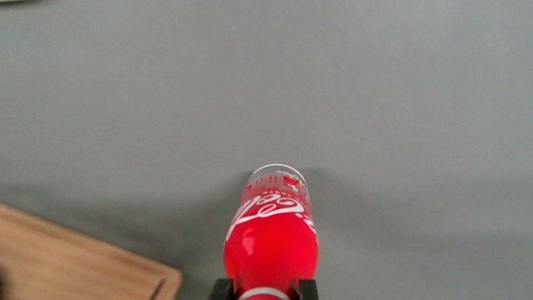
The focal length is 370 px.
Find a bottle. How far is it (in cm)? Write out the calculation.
Location: (272, 243)
Opposite edges: (227, 275), (312, 275)
Span in pixels = 312 − 227 = 85 px
Real span ≈ 4.0 cm
Depth = focal length × real span / span in pixels = 370 × 4.0 / 85 = 17.4 cm
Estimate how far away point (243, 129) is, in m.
0.34
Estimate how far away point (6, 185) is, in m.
0.35
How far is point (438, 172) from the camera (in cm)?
35.9
